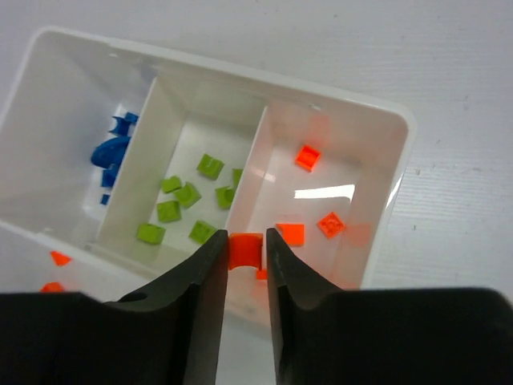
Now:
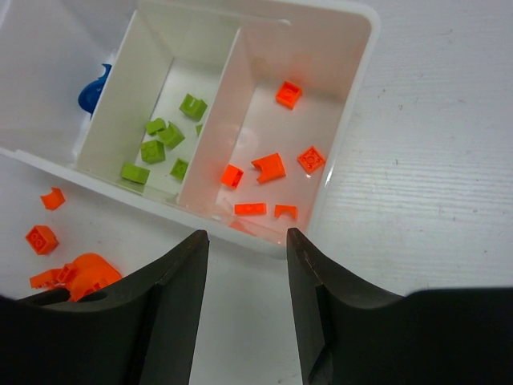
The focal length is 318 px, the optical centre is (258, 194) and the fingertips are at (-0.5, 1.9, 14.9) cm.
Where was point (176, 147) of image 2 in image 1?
[193, 206]
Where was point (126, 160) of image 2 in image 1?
[142, 221]
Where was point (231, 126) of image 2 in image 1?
[254, 190]
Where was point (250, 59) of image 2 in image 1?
[271, 126]
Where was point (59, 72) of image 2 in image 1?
[69, 129]
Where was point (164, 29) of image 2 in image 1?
[182, 91]
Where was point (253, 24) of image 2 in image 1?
[280, 102]
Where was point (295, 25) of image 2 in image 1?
[325, 110]
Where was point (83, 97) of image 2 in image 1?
[96, 154]
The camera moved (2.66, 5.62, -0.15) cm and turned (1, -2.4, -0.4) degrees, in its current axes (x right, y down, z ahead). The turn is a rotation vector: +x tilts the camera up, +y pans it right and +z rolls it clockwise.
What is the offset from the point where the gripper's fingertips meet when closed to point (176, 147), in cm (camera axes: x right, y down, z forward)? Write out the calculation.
Same point in image 1: (193, 206)
Lens distortion: small
Corrected for the turn = (193, 206) rotated by (-1, 2.4, 0.4) degrees = (207, 211)
Disparity in y = 211 - 147 = 64 px
Pixels from centre = 211 - 194 = 17 px
Depth = (focal length × move down - pixels from centre × move ahead) / disparity = (318 × 5.62 - 17 × (-0.15)) / 64 = (1787.16 - (-2.55)) / 64 = 1789.71 / 64 = 28.0 cm
Right of the camera = (x - centre x) × depth / focal length = (176 - 258) × 28.0 / 318 = -7.2 cm
Down from the camera = (y - centre y) × depth / focal length = (147 - 194) × 28.0 / 318 = -4.1 cm
From the fingertips = (right, down, depth) - fingertips = (-7.2, -4.1, 28.0) - (-0.5, 1.9, 14.9) = (-6.7, -6.0, 13.1) cm
If I closed now, would that point be between the fingertips? no
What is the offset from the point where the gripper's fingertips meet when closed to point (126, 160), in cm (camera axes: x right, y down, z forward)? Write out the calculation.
Same point in image 1: (142, 221)
Lens distortion: small
Corrected for the turn = (142, 221) rotated by (-1, 2.4, 0.4) degrees = (157, 225)
Disparity in y = 225 - 160 = 65 px
Pixels from centre = 225 - 194 = 31 px
Depth = (focal length × move down - pixels from centre × move ahead) / disparity = (318 × 5.62 - 31 × (-0.15)) / 65 = (1787.16 - (-4.65)) / 65 = 1791.81 / 65 = 27.6 cm
Right of the camera = (x - centre x) × depth / focal length = (126 - 258) × 27.6 / 318 = -11.5 cm
Down from the camera = (y - centre y) × depth / focal length = (160 - 194) × 27.6 / 318 = -3.0 cm
From the fingertips = (right, down, depth) - fingertips = (-11.5, -3.0, 27.6) - (-0.5, 1.9, 14.9) = (-11.0, -4.9, 12.7) cm
If I closed now, would that point be between the fingertips? no
